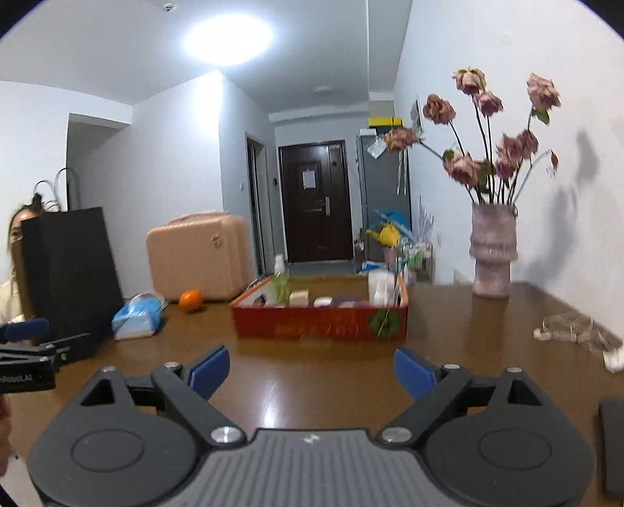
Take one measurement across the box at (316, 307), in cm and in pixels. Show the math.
Physical span ≈ 32.3 cm
Edge pixels: (230, 307), (407, 308)
Span in the image = √((407 − 230)² + (308 − 307)²) = 177 px
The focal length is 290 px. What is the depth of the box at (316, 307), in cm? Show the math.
Depth = focal length × physical span ÷ span in the image = 290 × 32.3 ÷ 177 = 52.9 cm
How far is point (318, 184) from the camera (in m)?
4.833
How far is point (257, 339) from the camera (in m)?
0.543
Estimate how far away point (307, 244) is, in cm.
512.5
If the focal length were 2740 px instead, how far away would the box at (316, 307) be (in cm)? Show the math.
Depth = focal length × physical span ÷ span in the image = 2740 × 32.3 ÷ 177 = 500.0 cm
